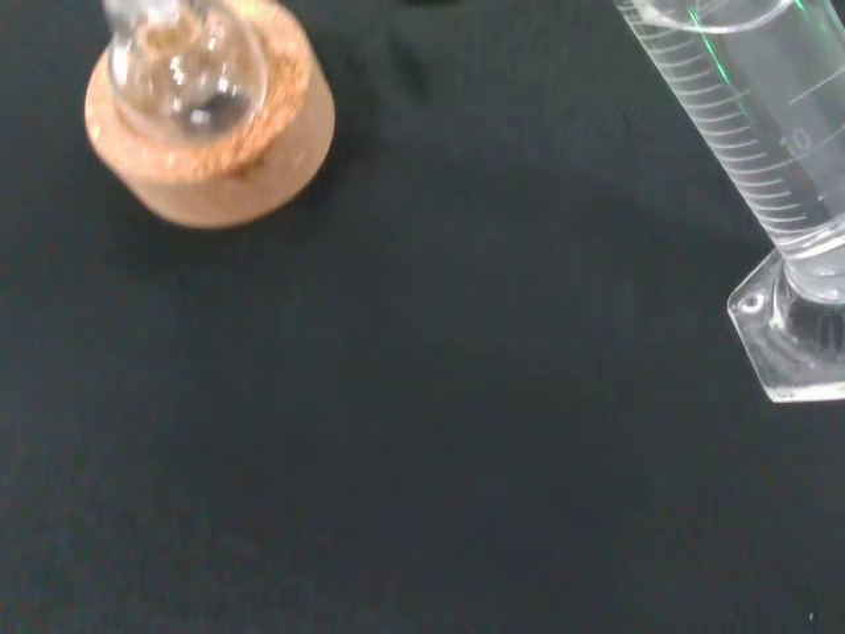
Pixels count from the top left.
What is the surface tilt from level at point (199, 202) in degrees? 89 deg
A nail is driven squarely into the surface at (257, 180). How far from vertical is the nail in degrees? 87 deg
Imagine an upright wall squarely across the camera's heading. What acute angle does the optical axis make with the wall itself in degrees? 24 deg
